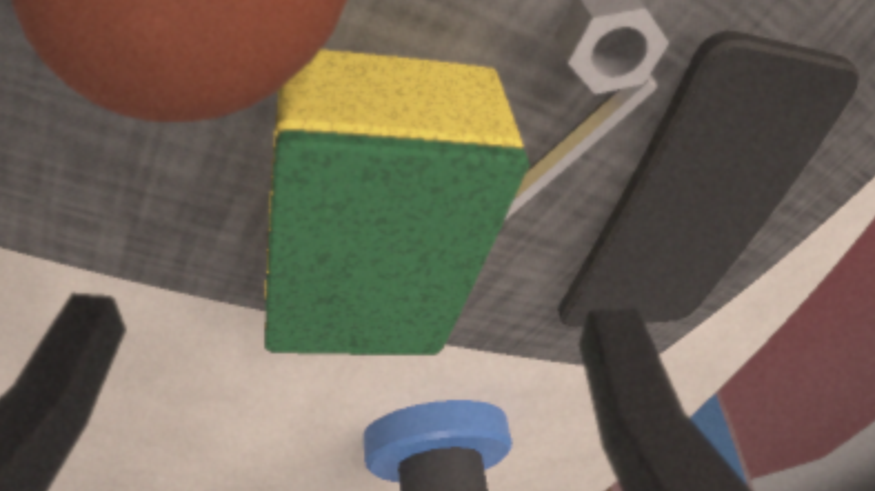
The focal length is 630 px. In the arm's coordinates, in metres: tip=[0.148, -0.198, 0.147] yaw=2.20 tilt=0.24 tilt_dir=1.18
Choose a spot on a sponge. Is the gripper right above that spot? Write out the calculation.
Sponge: at (383, 203)
Spot straight below the gripper: (330, 26)
Gap right in the image ≈ 0.010 m
Gap up in the image ≈ -0.027 m
Image right, in the arm's axes = (cos(yaw), sin(yaw)) = (cos(2.20), sin(2.20)) = (-0.589, 0.808)
Image up, in the arm's axes = (-sin(yaw), cos(yaw)) = (-0.808, -0.589)
Move = gap right · image right + gap up · image up = 0.010 · (-0.589, 0.808) + (-0.027) · (-0.808, -0.589) = (0.016, 0.024) m
Target = tip + move = (0.148, -0.198) + (0.016, 0.024) = (0.164, -0.174) m
Length of the move = √(0.016² + 0.024²) = 0.029 m
Lined up (within 0.02 m)? 0.029 ≥ 0.02, so no
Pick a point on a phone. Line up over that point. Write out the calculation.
Phone: at (711, 174)
Spot straight below the gripper: (330, 26)
Gap right in the image ≈ 0.130 m
Gap up in the image ≈ -0.059 m
Image right, in the arm's axes = (cos(yaw), sin(yaw)) = (cos(2.20), sin(2.20)) = (-0.589, 0.808)
Image up, in the arm's axes = (-sin(yaw), cos(yaw)) = (-0.808, -0.589)
Move = gap right · image right + gap up · image up = 0.130 · (-0.589, 0.808) + (-0.059) · (-0.808, -0.589) = (-0.029, 0.140) m
Target = tip + move = (0.148, -0.198) + (-0.029, 0.140) = (0.119, -0.058) m
Length of the move = √((-0.029)² + 0.140²) = 0.143 m
Lined up to begin with (within 0.02 m)? 0.143 ≥ 0.02, so no
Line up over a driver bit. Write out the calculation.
Driver bit: at (580, 138)
Spot straight below the gripper: (330, 26)
Gap right in the image ≈ 0.075 m
Gap up in the image ≈ -0.040 m
Image right, in the arm's axes = (cos(yaw), sin(yaw)) = (cos(2.20), sin(2.20)) = (-0.589, 0.808)
Image up, in the arm's axes = (-sin(yaw), cos(yaw)) = (-0.808, -0.589)
Move = gap right · image right + gap up · image up = 0.075 · (-0.589, 0.808) + (-0.040) · (-0.808, -0.589) = (-0.012, 0.084) m
Target = tip + move = (0.148, -0.198) + (-0.012, 0.084) = (0.136, -0.114) m
Length of the move = √((-0.012)² + 0.084²) = 0.085 m
Lined up to begin with (within 0.02 m)? 0.085 ≥ 0.02, so no
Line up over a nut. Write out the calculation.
Nut: at (620, 56)
Spot straight below the gripper: (330, 26)
Gap right in the image ≈ 0.081 m
Gap up in the image ≈ -0.009 m
Image right, in the arm's axes = (cos(yaw), sin(yaw)) = (cos(2.20), sin(2.20)) = (-0.589, 0.808)
Image up, in the arm's axes = (-sin(yaw), cos(yaw)) = (-0.808, -0.589)
Move = gap right · image right + gap up · image up = 0.081 · (-0.589, 0.808) + (-0.009) · (-0.808, -0.589) = (-0.040, 0.071) m
Target = tip + move = (0.148, -0.198) + (-0.040, 0.071) = (0.108, -0.127) m
Length of the move = √((-0.040)² + 0.071²) = 0.081 m
Lined up to begin with (within 0.02 m)? 0.081 ≥ 0.02, so no
